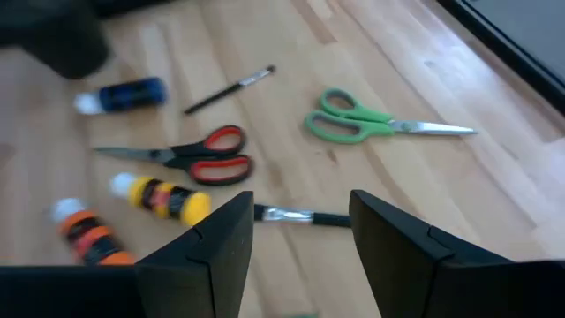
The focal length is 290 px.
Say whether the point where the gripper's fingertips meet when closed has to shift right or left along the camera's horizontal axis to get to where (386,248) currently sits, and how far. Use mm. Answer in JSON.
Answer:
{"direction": "right", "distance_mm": 20}

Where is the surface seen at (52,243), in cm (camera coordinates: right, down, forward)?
(-23.4, 8.8, 29.2)

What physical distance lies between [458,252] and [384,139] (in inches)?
11.26

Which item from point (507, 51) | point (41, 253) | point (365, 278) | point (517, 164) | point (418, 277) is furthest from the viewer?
point (507, 51)

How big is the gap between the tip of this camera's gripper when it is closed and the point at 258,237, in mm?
192

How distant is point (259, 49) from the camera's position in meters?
0.415

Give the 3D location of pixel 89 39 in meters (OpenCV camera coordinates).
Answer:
(-0.247, -0.151, 0.368)

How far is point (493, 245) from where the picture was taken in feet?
0.904

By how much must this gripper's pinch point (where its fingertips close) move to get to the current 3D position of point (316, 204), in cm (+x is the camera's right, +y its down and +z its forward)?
(2.5, 3.0, 19.3)

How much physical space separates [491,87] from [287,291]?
0.352 metres

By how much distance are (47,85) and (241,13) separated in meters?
0.296

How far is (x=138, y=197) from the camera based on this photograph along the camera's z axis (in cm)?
28.4

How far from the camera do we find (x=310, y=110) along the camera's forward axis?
0.359 meters

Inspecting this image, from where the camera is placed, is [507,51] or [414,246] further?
[507,51]

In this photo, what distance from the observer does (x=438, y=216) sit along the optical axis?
29.1 centimetres

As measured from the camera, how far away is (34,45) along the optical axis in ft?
1.091

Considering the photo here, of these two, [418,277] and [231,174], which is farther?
[231,174]

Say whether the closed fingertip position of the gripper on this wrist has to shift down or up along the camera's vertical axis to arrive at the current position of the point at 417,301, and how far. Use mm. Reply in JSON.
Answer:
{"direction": "down", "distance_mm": 17}

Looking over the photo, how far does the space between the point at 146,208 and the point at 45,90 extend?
10.25 inches

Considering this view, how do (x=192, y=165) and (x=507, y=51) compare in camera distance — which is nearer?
(x=192, y=165)

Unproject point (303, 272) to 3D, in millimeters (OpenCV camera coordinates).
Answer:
(20, 108, 271)

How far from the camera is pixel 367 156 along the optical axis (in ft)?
1.069

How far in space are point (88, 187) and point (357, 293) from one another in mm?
304

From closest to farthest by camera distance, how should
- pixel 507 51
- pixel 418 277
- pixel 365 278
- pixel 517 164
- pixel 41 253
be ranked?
1. pixel 418 277
2. pixel 365 278
3. pixel 41 253
4. pixel 517 164
5. pixel 507 51

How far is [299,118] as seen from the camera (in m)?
0.354

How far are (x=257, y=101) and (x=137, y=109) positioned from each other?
15.5 cm

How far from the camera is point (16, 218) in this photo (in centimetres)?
30.6
